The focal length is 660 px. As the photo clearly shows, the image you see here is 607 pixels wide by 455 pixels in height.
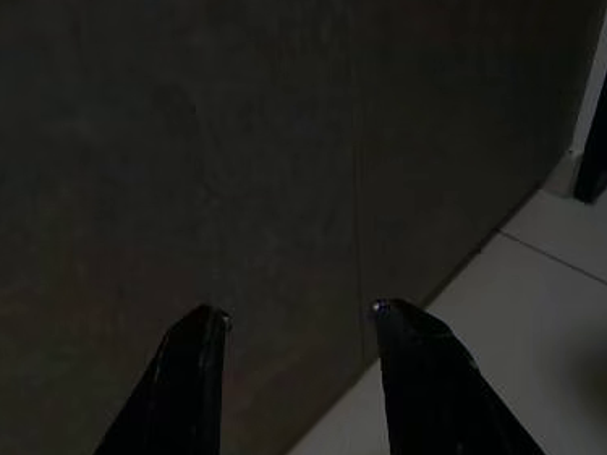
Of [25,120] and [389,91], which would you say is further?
[389,91]

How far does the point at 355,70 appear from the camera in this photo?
572mm

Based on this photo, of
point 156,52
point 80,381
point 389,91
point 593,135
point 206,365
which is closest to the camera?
point 206,365

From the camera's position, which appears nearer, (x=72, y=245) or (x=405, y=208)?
(x=72, y=245)

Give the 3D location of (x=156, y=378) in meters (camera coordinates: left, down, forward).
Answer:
(0.020, 0.020, 0.085)

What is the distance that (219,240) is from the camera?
0.54 meters

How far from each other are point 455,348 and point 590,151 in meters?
1.14

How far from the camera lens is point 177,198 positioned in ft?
1.57

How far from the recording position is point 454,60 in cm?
70.0

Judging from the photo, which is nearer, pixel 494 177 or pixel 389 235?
pixel 389 235

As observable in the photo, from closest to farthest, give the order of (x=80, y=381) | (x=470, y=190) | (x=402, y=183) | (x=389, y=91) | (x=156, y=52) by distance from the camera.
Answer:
(x=156, y=52) < (x=80, y=381) < (x=389, y=91) < (x=402, y=183) < (x=470, y=190)

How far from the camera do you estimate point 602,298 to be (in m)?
1.05

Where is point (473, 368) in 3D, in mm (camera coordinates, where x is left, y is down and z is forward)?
(-22, 18, 87)

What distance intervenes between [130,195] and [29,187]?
0.08 metres

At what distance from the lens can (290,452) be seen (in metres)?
0.90

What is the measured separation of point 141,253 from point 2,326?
110 millimetres

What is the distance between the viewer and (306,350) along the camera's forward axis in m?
0.76

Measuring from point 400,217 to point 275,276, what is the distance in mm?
214

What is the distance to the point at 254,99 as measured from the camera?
1.611 ft

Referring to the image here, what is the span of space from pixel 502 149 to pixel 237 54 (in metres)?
0.58

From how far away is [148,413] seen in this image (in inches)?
3.09

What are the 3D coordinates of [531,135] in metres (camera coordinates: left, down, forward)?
(-0.334, -0.137, 0.997)

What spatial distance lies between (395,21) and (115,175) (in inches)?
11.77
